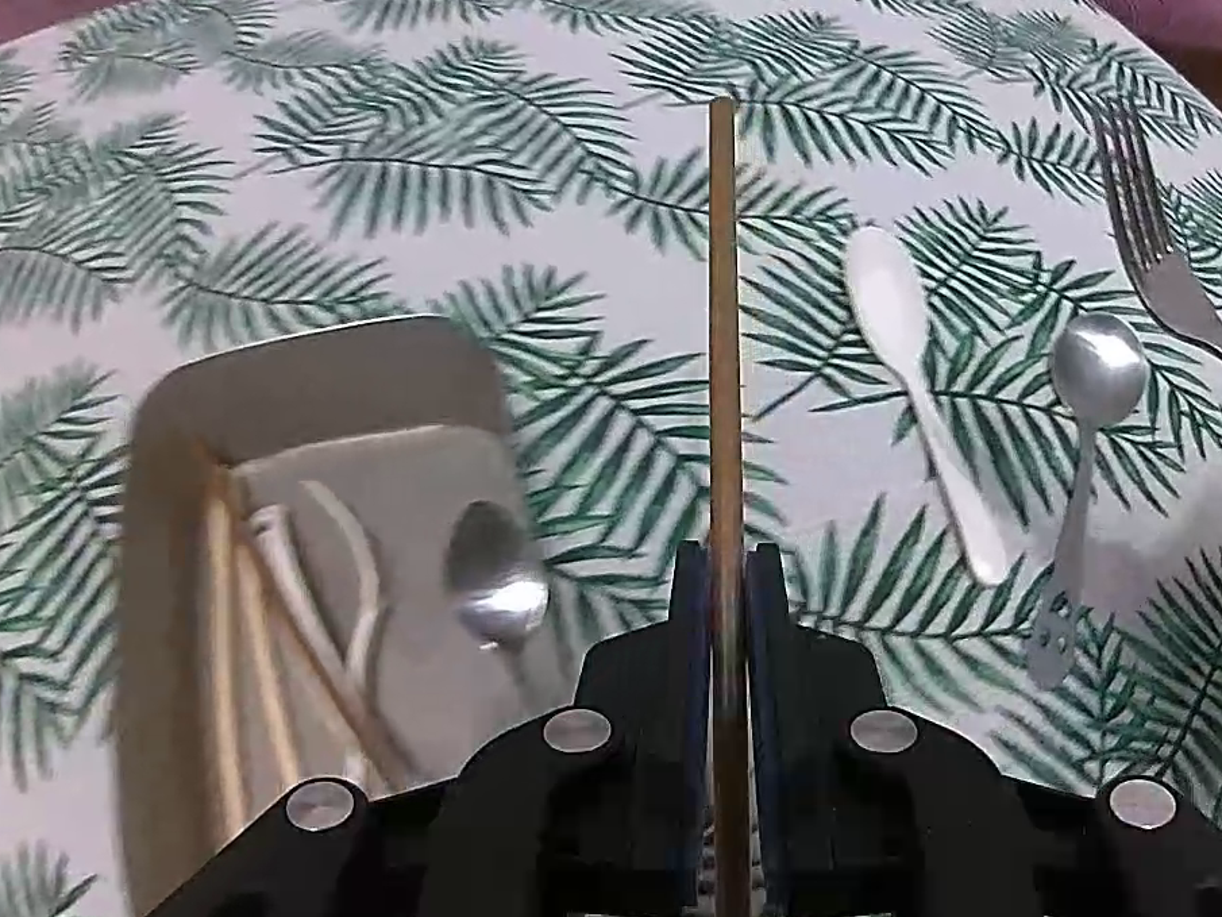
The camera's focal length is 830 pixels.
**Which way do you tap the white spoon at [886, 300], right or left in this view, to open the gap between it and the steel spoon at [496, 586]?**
right

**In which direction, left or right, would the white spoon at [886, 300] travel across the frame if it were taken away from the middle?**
right

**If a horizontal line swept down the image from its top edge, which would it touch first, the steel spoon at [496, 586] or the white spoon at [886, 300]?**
the white spoon

